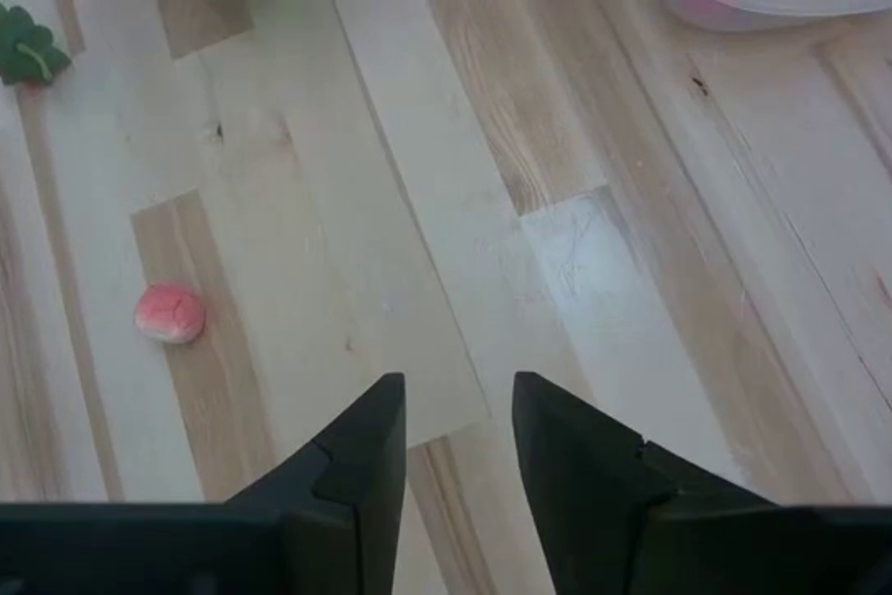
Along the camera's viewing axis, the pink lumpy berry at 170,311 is 23 cm out.
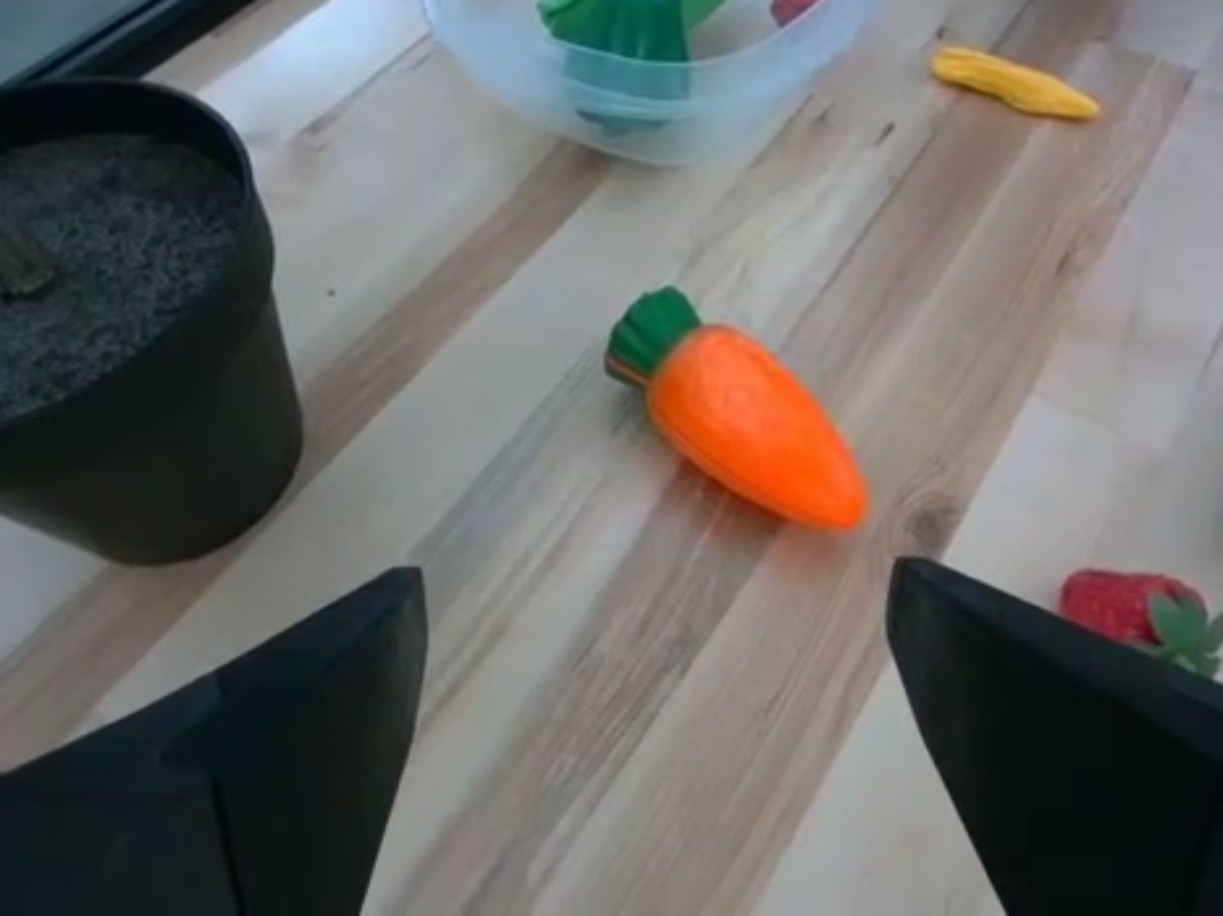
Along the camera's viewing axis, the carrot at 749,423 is 24 cm out.
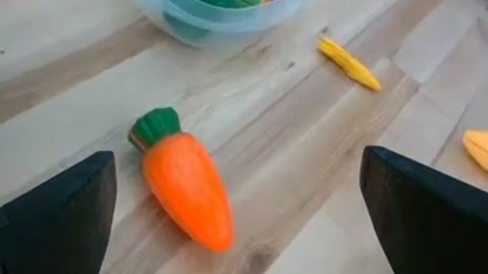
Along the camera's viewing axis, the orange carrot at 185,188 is 25 cm out.
